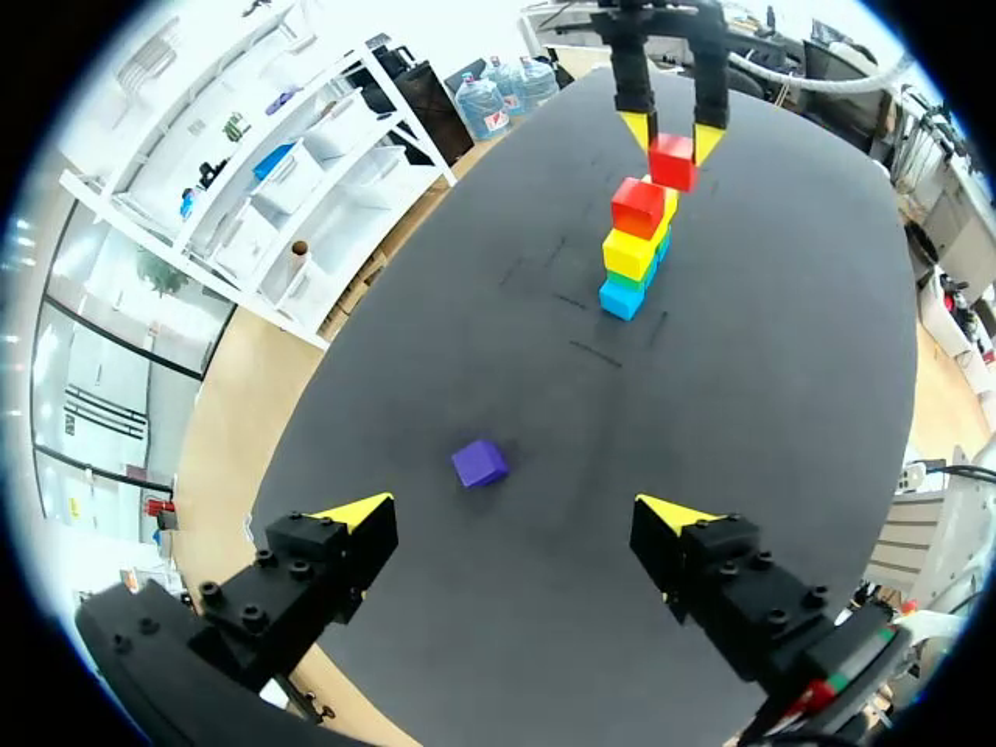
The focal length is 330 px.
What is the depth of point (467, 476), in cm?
25.5
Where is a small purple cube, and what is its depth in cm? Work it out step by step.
Location: (478, 462)
Edge pixels: (469, 445), (488, 483)
Span in pixels = √((488 - 469)² + (483 - 445)²) = 42 px
Physical span ≈ 3.4 cm
Depth = focal length · physical span / span in pixels = 330 · 3.4 / 42 = 26.7 cm
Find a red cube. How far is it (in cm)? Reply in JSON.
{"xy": [673, 151], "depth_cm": 15.6}
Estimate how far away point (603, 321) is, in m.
0.291
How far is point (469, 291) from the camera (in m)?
0.349
